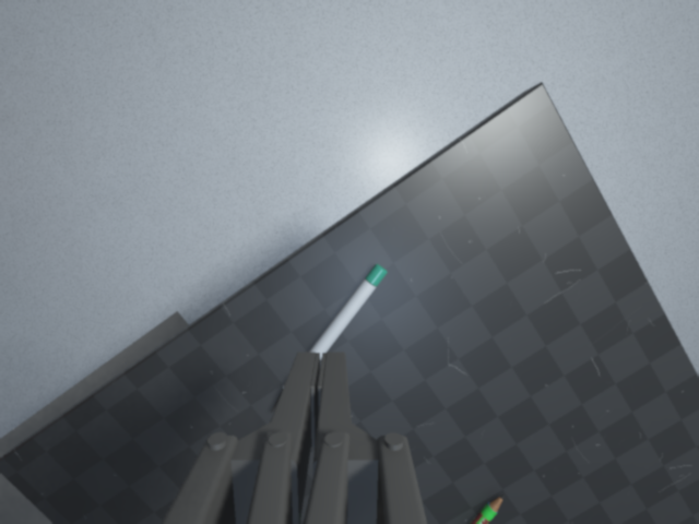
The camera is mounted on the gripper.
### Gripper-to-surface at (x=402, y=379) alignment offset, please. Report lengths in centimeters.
right 5.4, then down 7.7

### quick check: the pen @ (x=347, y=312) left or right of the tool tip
right

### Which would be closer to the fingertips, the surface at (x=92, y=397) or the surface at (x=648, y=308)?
surface at (x=92, y=397)

